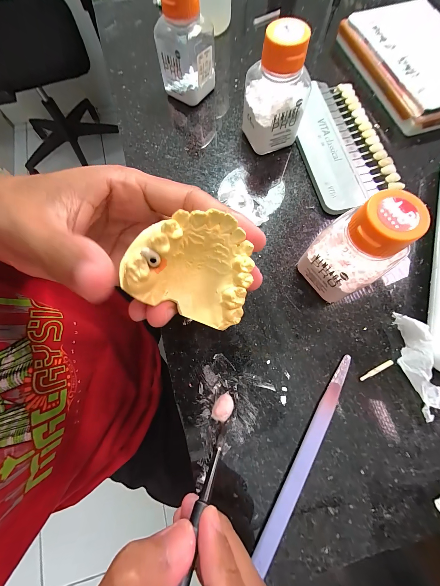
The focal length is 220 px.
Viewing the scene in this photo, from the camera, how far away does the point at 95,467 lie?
1.051 feet

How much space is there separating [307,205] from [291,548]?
9.08 inches

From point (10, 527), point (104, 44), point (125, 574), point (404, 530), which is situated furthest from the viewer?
point (104, 44)

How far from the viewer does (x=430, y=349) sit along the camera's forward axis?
0.460 ft

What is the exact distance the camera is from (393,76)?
0.208 meters

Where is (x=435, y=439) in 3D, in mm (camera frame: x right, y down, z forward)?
(135, 92, 140)

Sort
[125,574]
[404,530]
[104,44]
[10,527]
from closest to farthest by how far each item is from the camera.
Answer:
[125,574]
[404,530]
[10,527]
[104,44]

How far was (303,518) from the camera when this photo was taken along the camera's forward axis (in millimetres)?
130

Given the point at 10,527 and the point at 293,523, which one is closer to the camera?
the point at 293,523

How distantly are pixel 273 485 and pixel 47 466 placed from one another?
24.8 cm

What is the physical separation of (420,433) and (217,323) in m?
0.151

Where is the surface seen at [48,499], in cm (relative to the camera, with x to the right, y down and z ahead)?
(-18.6, 22.5, 24.3)

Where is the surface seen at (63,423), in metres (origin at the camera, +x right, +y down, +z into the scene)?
(-0.175, 0.147, 0.250)

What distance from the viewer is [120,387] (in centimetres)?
35.7

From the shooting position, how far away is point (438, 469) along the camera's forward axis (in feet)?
0.443

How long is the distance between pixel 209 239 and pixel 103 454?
0.382 m

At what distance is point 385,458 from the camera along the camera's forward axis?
0.450 feet

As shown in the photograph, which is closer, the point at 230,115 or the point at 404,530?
the point at 404,530

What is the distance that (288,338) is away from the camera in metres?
0.159

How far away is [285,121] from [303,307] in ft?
0.488

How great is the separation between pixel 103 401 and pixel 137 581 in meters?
0.286

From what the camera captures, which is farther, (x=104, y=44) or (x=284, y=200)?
(x=104, y=44)

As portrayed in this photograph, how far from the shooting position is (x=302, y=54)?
0.146 meters
